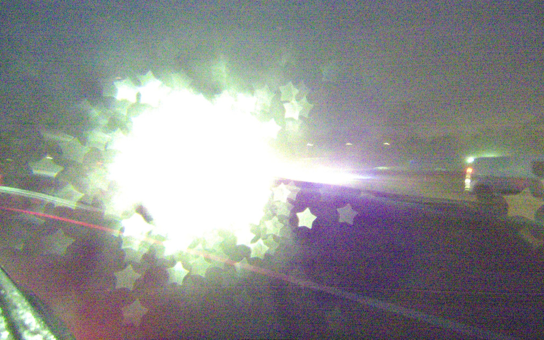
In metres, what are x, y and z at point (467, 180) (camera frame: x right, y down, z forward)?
(8.30, 0.48, 11.77)

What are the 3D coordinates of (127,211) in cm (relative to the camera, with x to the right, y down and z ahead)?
(-478, 141, 963)

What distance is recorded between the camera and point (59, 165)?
4714 centimetres

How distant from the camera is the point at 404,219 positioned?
25.2 feet

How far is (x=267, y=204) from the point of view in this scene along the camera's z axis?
1018 cm

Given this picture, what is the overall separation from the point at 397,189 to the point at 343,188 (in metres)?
2.61

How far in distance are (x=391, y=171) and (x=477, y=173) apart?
22416mm

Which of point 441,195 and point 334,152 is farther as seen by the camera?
point 334,152

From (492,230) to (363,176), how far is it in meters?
29.7

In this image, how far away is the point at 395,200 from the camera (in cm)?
839

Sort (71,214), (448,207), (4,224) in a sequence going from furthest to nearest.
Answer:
(71,214), (4,224), (448,207)

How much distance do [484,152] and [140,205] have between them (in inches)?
548

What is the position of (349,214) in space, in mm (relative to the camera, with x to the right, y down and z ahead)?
(2248, 1207, 7770)

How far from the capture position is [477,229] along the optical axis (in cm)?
604

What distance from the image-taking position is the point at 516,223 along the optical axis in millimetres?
5634

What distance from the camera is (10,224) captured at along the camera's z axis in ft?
25.7

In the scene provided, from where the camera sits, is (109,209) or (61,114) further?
(61,114)

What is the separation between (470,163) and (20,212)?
1743 cm

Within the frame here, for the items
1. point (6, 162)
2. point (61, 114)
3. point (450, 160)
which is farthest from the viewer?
point (6, 162)

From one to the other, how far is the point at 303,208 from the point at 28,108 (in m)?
52.7

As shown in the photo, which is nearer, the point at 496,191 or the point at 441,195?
the point at 496,191

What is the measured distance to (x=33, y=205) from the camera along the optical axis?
11503 mm

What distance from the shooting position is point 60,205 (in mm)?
10694
